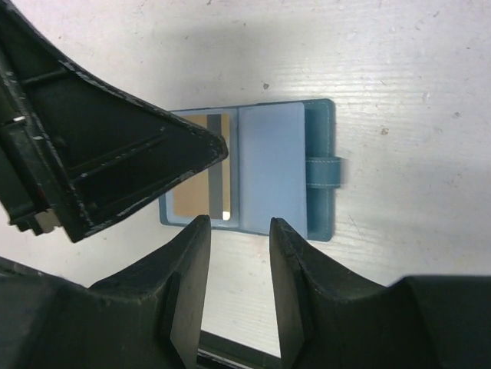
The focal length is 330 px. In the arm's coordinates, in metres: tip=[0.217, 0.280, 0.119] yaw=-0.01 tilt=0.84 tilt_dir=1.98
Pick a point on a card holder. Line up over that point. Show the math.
Card holder: pixel (275, 180)
Spot straight below the gripper: (295, 195)
Offset right in the picture ≈ -0.016 m
Offset up in the picture ≈ 0.010 m
Picture right, in the arm's axes = (cos(yaw), sin(yaw)) = (cos(-0.01), sin(-0.01)) = (1.000, -0.010)
Picture up, in the arm's axes = (-sin(yaw), cos(yaw)) = (0.010, 1.000)
Move = offset right × picture right + offset up × picture up = -0.016 × (1.000, -0.010) + 0.010 × (0.010, 1.000) = (-0.016, 0.010) m
Target = tip + move = (0.217, 0.280) + (-0.016, 0.010) = (0.201, 0.290) m
Distance to move = √((-0.016)² + 0.010²) = 0.019 m
Lined up already (within 0.02 m)? 0.019 < 0.02, so yes
